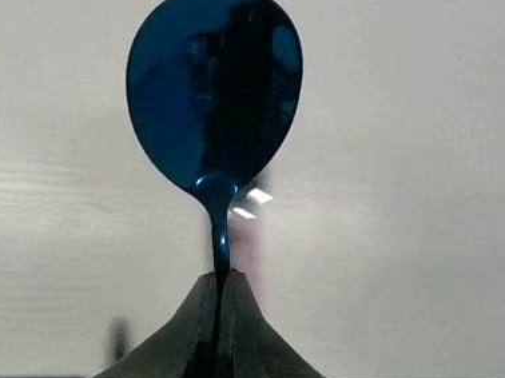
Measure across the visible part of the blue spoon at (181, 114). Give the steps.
Actual span ≈ 3.9 cm
Opposite edges: (126, 91), (273, 154)
Apparent span = √((273 − 126)² + (154 − 91)²) = 160 px
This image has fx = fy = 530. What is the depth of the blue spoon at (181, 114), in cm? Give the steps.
Depth = focal length × actual span ÷ apparent span = 530 × 3.9 ÷ 160 = 12.9 cm
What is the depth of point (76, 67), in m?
0.261
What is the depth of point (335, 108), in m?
0.275
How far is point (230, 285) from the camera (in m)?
0.131
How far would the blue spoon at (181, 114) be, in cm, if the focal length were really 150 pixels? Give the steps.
Depth = focal length × actual span ÷ apparent span = 150 × 3.9 ÷ 160 = 3.7 cm
